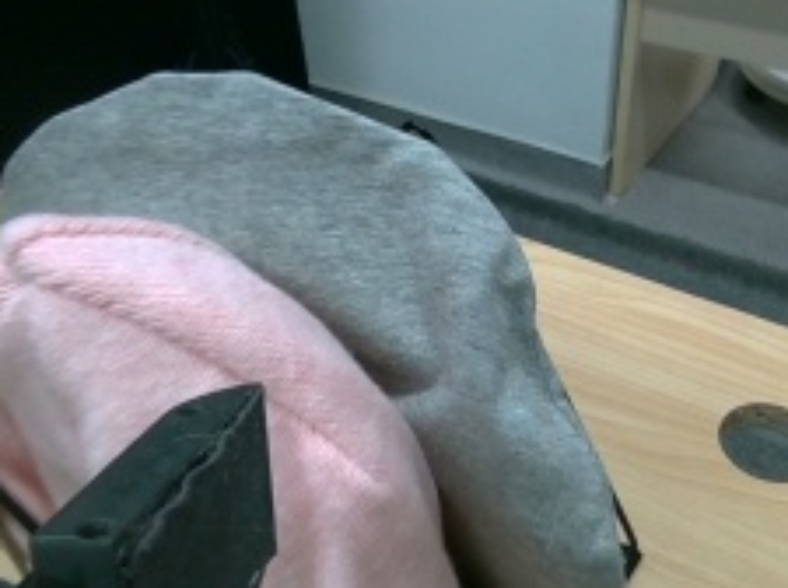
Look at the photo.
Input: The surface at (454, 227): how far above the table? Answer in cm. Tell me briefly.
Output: Its height is 19.7 cm.
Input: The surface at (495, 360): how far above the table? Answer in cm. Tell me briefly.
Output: It's 17.1 cm up.
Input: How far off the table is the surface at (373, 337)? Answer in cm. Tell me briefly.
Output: Its height is 17.5 cm.
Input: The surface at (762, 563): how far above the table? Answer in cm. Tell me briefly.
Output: Its height is 0.0 cm.
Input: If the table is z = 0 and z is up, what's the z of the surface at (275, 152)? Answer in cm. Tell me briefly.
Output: It's 20.9 cm up.
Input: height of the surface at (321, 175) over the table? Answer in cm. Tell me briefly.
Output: It's 20.5 cm up.
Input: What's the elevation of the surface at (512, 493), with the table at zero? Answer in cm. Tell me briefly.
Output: It's 14.0 cm up.
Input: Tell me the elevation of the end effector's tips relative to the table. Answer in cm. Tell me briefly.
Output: The drop is 20.7 cm.
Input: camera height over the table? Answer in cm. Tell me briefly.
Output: It's 29.3 cm up.
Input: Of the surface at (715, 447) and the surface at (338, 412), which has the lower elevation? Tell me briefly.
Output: The surface at (715, 447) is lower.
